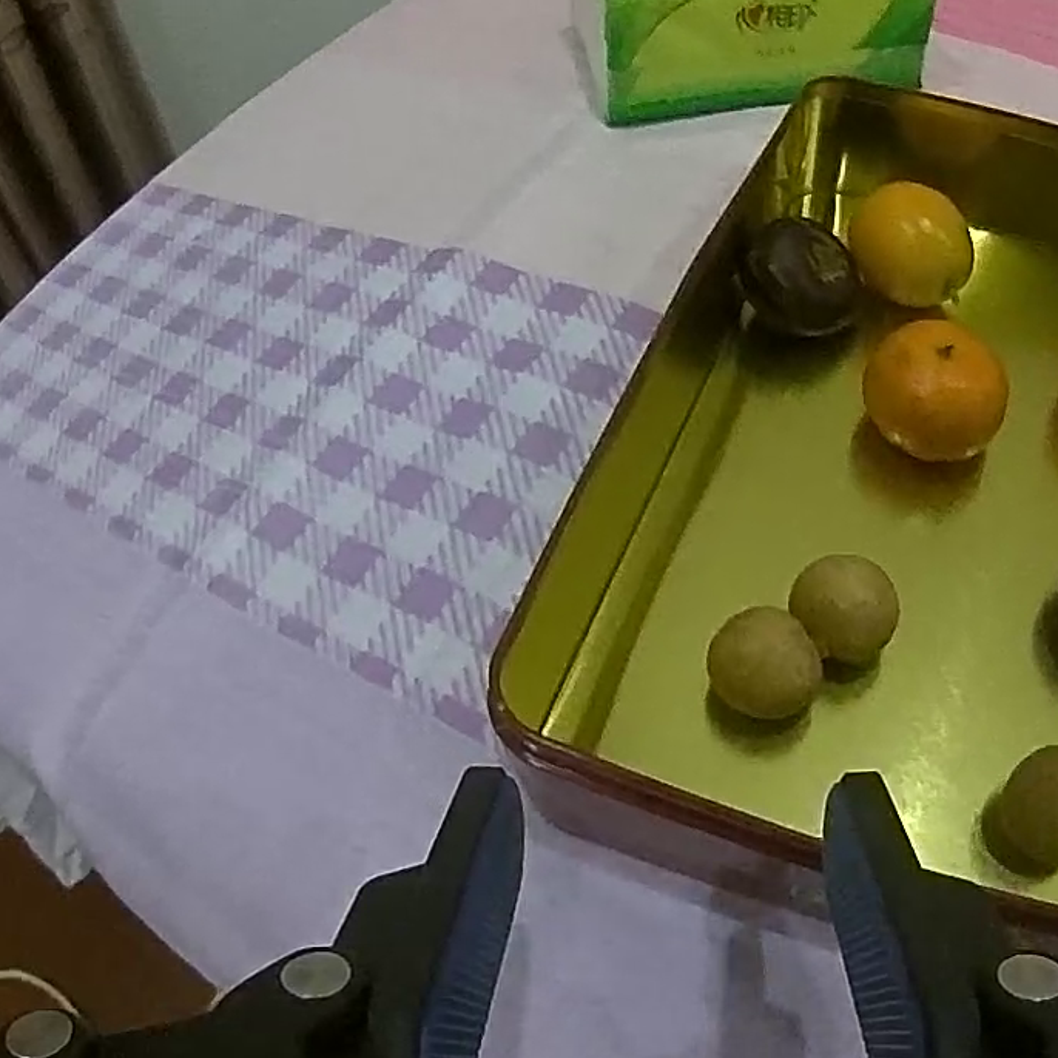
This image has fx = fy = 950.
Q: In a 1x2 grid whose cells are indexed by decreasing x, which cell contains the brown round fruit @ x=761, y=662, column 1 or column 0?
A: column 0
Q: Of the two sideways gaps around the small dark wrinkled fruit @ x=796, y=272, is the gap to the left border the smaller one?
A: no
